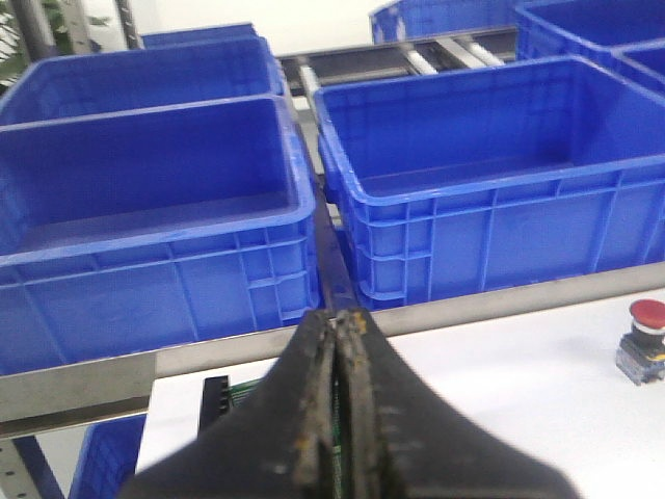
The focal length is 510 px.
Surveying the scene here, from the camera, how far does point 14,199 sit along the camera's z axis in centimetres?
75.0

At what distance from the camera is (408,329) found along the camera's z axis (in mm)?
599

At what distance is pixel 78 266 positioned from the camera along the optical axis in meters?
0.483

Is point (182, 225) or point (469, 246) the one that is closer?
point (469, 246)

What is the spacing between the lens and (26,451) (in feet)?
2.467

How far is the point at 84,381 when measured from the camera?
559mm

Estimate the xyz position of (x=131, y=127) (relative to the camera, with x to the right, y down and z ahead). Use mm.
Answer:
(-289, -142, 735)

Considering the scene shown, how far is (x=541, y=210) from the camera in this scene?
54.8cm

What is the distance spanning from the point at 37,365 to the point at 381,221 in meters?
0.397

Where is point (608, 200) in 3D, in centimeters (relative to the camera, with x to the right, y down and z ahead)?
(29.7, -2.8, 55.5)

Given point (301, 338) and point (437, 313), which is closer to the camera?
point (301, 338)

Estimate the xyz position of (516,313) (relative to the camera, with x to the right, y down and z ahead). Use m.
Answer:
(0.221, 0.105, 0.617)

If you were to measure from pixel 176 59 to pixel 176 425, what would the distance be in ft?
2.403

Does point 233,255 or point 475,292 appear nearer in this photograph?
point 233,255

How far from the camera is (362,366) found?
0.304 feet

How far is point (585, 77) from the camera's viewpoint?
0.778 m

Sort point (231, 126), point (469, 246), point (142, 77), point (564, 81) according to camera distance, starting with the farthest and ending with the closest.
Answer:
1. point (142, 77)
2. point (564, 81)
3. point (231, 126)
4. point (469, 246)

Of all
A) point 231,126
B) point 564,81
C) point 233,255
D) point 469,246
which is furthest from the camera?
point 564,81

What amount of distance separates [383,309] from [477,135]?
0.386 m

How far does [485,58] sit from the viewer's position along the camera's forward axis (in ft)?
4.104

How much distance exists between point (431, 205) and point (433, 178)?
32.0cm

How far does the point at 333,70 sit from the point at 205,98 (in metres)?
0.467

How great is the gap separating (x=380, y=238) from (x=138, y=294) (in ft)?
0.831
